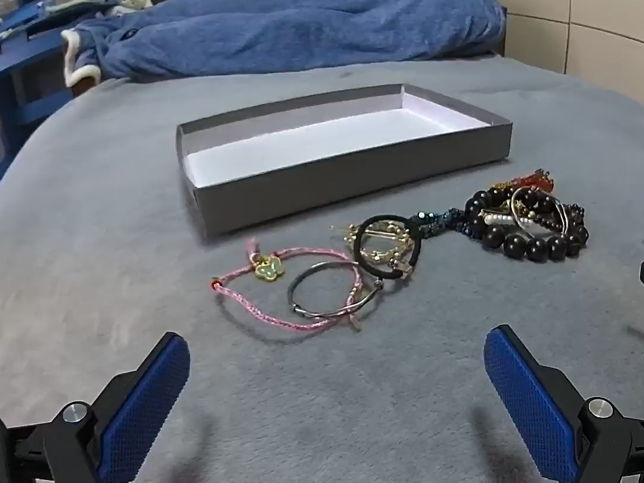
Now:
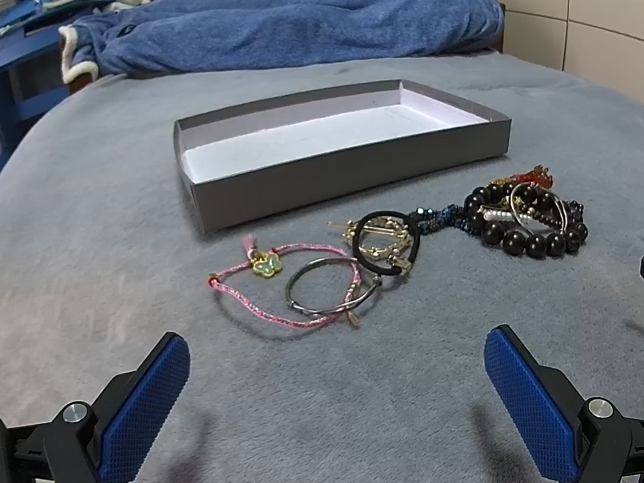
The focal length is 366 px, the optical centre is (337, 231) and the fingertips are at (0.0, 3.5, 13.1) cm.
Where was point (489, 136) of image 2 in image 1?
[491, 140]
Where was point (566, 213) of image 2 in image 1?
[567, 216]
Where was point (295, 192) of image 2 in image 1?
[298, 196]
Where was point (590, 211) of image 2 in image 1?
[592, 214]
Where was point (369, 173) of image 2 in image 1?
[372, 177]
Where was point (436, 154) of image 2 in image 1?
[438, 158]
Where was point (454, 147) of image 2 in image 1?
[456, 151]
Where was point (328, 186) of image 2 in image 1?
[331, 190]
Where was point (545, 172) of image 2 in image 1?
[546, 176]
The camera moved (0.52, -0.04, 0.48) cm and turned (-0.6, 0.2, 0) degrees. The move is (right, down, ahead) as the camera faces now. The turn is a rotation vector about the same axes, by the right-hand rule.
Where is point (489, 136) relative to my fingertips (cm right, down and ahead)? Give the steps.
In image 1: (491, 140)
Lens distortion: too large to triangulate
Depth by eye: about 30.2 cm
Right of the camera: about 13.7 cm
Down from the camera: about -8.5 cm
From the fingertips = (right, down, depth) - fingertips = (13.7, -8.5, 30.2) - (0.0, 3.5, 13.1) = (13.7, -12.0, 17.1) cm
Is that point where the fingertips would close? no
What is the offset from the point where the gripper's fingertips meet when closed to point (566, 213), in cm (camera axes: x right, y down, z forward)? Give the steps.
In image 1: (567, 216)
Lens distortion: too large to triangulate
Depth by eye: about 22.0 cm
Right of the camera: about 16.1 cm
Down from the camera: about -1.3 cm
From the fingertips = (right, down, depth) - fingertips = (16.1, -1.3, 22.0) - (0.0, 3.5, 13.1) = (16.1, -4.8, 8.9) cm
Is that point where the fingertips would close? no
